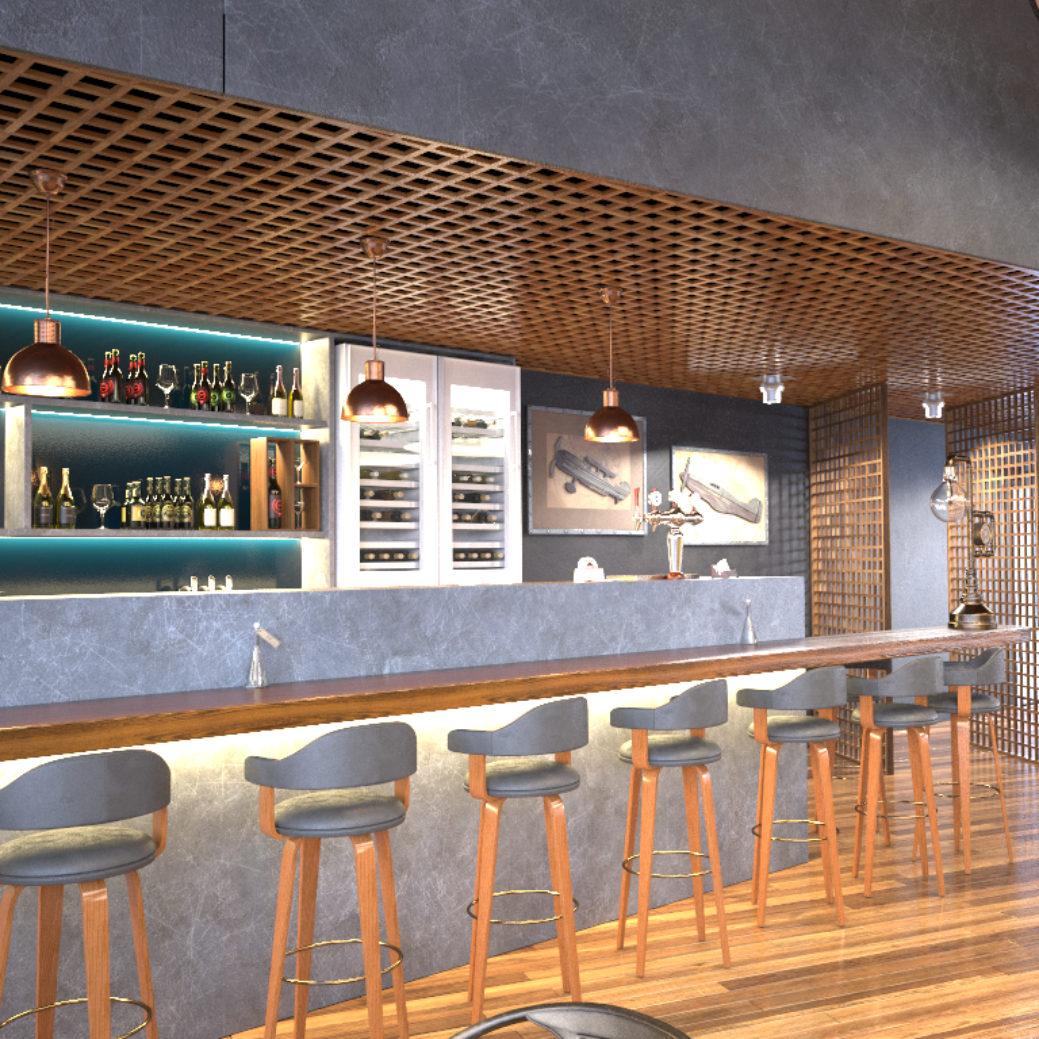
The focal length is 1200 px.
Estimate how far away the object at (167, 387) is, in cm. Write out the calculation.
Endpoints: (171, 365), (163, 408)
Real size ≈ 21.2 cm
Size in pixels = √((171 - 163)² + (408 - 365)²) = 44 px
Depth = focal length · real size / size in pixels = 1200 · 21.2 / 44 = 578.2 cm
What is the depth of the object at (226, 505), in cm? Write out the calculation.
Endpoints: (225, 474), (226, 529)
Real size ≈ 27.4 cm
Size in pixels = √((226 - 225)² + (529 - 474)²) = 55 px
Depth = focal length · real size / size in pixels = 1200 · 27.4 / 55 = 597.8 cm
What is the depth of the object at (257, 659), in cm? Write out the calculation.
Endpoints: (259, 622), (251, 688)
Real size ≈ 21.3 cm
Size in pixels = √((259 - 251)² + (688 - 622)²) = 66 px
Depth = focal length · real size / size in pixels = 1200 · 21.3 / 66 = 387.3 cm
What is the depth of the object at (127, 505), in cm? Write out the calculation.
Endpoints: (130, 481), (125, 528)
Real size ≈ 22.5 cm
Size in pixels = √((130 - 125)² + (528 - 481)²) = 47 px
Depth = focal length · real size / size in pixels = 1200 · 22.5 / 47 = 574.5 cm
